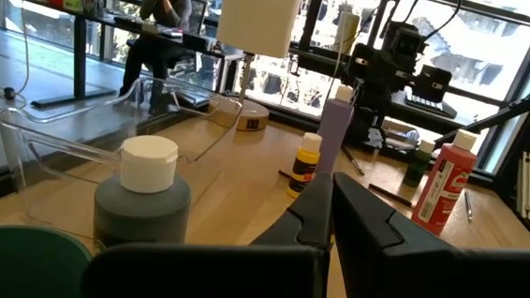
Is it a move to the right to line the TCP up with the white cap at (150, 151)?
Answer:
No.
By how much should the gripper move forward to bring its tips level with the white cap at (150, 151)?
Answer:
6.3 centimetres.
Would you say the lilac bottle is less than 90 centimetres from the gripper's fingertips?
Answer:
Yes.
